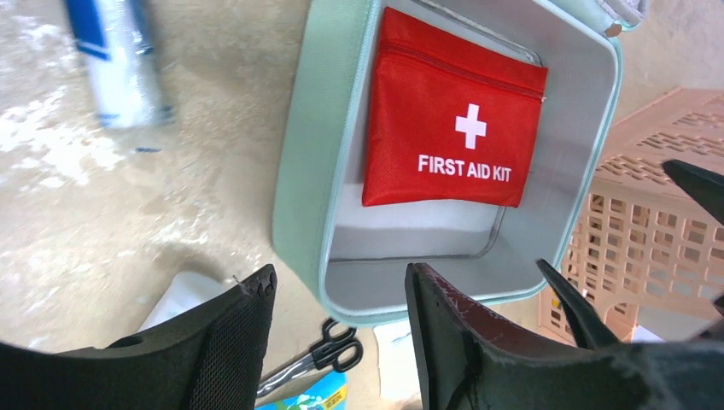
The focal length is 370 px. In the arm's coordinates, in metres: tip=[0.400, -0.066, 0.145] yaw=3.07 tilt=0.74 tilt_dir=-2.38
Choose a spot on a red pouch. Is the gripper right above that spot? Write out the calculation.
Red pouch: pixel (456, 97)
Going straight down, the gripper lands at: (256, 194)
Offset right in the picture ≈ 0.156 m
Offset up in the picture ≈ 0.065 m
Picture right, in the arm's axes = (cos(yaw), sin(yaw)) = (cos(3.07), sin(3.07)) = (-0.997, 0.072)
Picture up, in the arm's axes = (-sin(yaw), cos(yaw)) = (-0.072, -0.997)
Move = offset right × picture right + offset up × picture up = 0.156 × (-0.997, 0.072) + 0.065 × (-0.072, -0.997) = (-0.160, -0.054) m
Target = tip + move = (0.400, -0.066) + (-0.160, -0.054) = (0.240, -0.120) m
Distance to move = √((-0.160)² + (-0.054)²) = 0.169 m
Lined up (within 0.02 m)? 0.169 ≥ 0.02, so no
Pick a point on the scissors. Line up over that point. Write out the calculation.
Scissors: pixel (325, 352)
Going straight down, the gripper lands at: (256, 194)
Offset right in the picture ≈ 0.048 m
Offset up in the picture ≈ -0.153 m
Picture right, in the arm's axes = (cos(yaw), sin(yaw)) = (cos(3.07), sin(3.07)) = (-0.997, 0.072)
Picture up, in the arm's axes = (-sin(yaw), cos(yaw)) = (-0.072, -0.997)
Move = offset right × picture right + offset up × picture up = 0.048 × (-0.997, 0.072) + (-0.153) × (-0.072, -0.997) = (-0.037, 0.156) m
Target = tip + move = (0.400, -0.066) + (-0.037, 0.156) = (0.363, 0.090) m
Distance to move = √((-0.037)² + 0.156²) = 0.160 m
Lined up before moving (within 0.02 m)? 0.160 ≥ 0.02, so no
